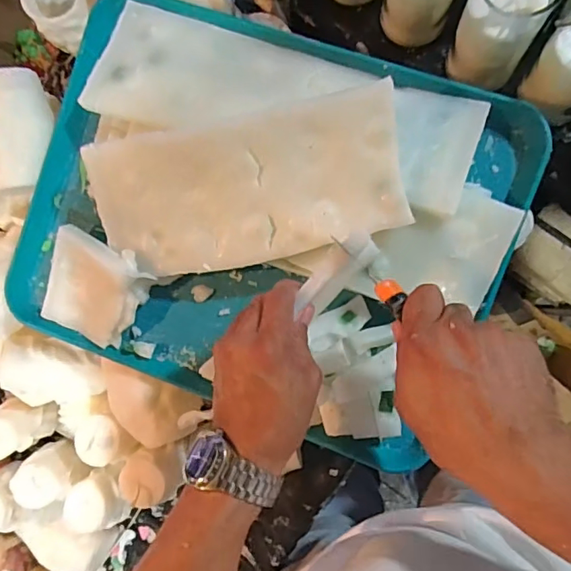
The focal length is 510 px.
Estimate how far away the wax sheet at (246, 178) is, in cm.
45.0
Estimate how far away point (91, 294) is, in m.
0.489
